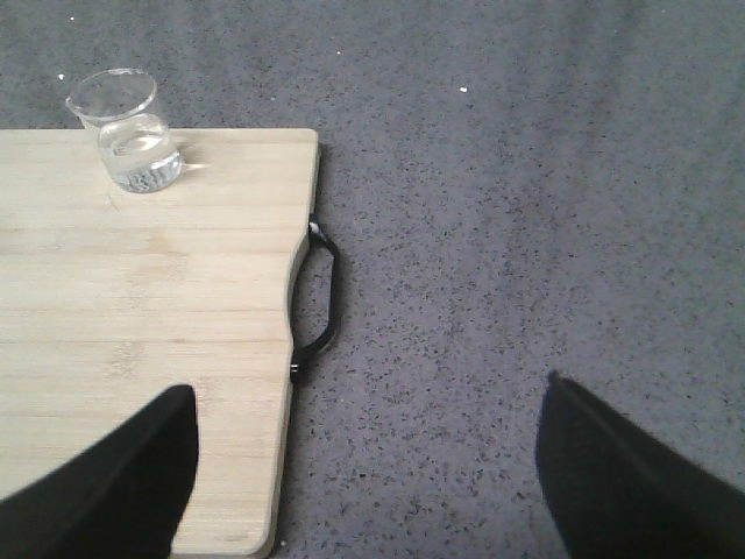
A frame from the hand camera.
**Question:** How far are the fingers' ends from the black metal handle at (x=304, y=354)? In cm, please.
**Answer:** 18.4 cm

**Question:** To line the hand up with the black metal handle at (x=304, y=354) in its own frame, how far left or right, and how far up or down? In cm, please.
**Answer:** left 3.6 cm / down 7.6 cm

